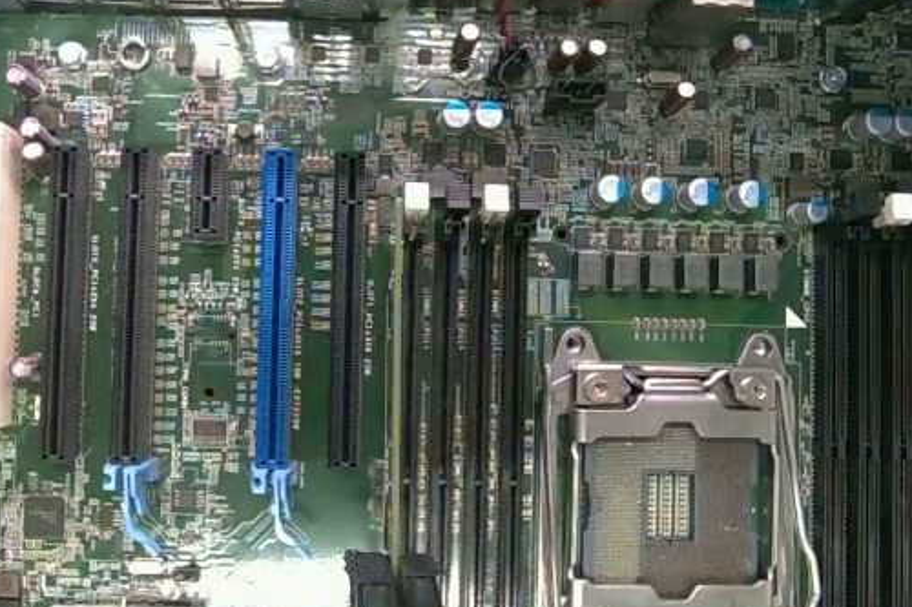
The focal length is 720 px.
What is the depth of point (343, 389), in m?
0.209
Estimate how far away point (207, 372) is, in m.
0.214
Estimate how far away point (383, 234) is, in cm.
21.5
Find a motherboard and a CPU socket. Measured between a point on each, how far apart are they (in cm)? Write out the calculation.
Motherboard: at (289, 299), depth ≈ 20.8 cm
CPU socket: at (670, 516), depth ≈ 21.1 cm
Offset across the image ≈ 12.9 cm
Depth offset = 21.1 - 20.8 = 0.3 cm
Straight-line distance = sqrt(offset across the image^2 + depth offset^2) = sqrt(12.9^2 + 0.3^2) = 12.9 cm
